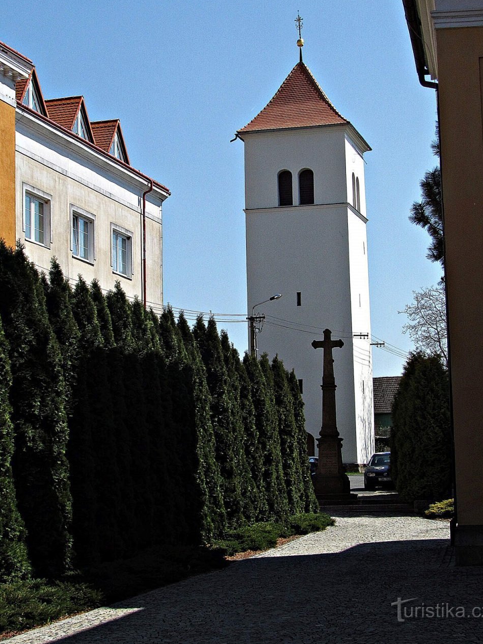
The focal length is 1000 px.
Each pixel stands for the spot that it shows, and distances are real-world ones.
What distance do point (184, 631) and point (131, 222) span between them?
25512 mm

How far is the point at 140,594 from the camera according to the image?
10.7 meters

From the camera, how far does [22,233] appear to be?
26549 millimetres

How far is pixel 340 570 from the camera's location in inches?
484

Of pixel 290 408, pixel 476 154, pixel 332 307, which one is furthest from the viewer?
pixel 332 307

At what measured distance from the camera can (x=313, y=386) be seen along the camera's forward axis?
195 ft

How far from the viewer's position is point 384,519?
21273 millimetres

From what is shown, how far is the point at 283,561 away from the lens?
13650mm

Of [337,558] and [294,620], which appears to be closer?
[294,620]

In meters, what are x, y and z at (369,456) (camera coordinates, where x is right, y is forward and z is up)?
(7.78, 61.21, -8.18)

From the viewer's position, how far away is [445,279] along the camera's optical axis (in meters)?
12.4

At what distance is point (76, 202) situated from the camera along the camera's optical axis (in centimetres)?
2948

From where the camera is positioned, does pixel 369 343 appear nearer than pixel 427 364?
No

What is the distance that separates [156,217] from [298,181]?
3007 centimetres

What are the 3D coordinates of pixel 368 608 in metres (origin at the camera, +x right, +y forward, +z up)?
(1.16, 9.27, -2.62)

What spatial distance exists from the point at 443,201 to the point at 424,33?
3843 millimetres

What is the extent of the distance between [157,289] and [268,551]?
65.6ft

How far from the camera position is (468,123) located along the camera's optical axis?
41.0 feet

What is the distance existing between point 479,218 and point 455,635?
5931 millimetres

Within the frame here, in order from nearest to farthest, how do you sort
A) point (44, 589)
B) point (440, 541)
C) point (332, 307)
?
point (44, 589) → point (440, 541) → point (332, 307)

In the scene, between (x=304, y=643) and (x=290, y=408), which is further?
(x=290, y=408)

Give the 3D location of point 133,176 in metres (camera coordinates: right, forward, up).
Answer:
(-3.57, 33.01, 4.80)

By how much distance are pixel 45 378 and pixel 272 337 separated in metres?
50.8
